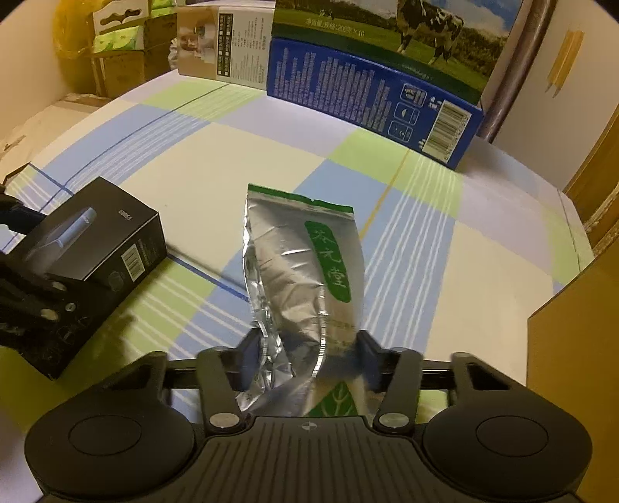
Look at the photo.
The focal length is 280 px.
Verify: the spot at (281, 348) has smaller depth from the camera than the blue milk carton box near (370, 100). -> yes
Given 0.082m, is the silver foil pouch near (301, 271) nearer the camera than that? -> no
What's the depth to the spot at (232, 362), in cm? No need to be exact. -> It's about 9cm away.
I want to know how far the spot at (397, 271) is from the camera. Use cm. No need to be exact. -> It's 21cm away.
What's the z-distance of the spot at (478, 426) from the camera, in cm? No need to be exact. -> 5cm or so.
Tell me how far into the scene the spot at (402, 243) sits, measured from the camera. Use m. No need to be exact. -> It's 0.23m away.
